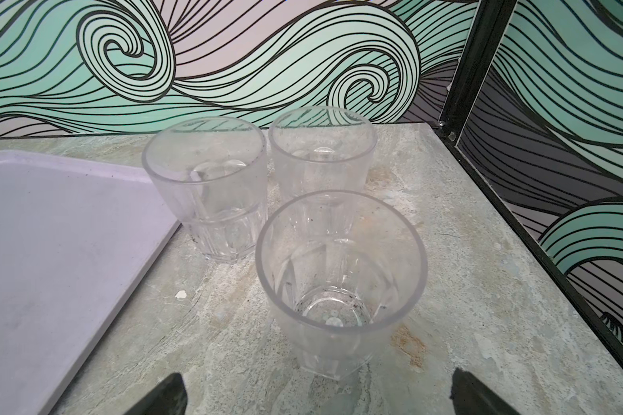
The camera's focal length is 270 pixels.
Check: the tray at <48, 232> lies to the left of the end effector? (Y/N) Y
In gripper-forward terms, how far away is the tray at <48, 232> from the tips (millimetres)? Reply in plain English. The axial distance from the jaws to the tray at <48, 232> is 168mm.
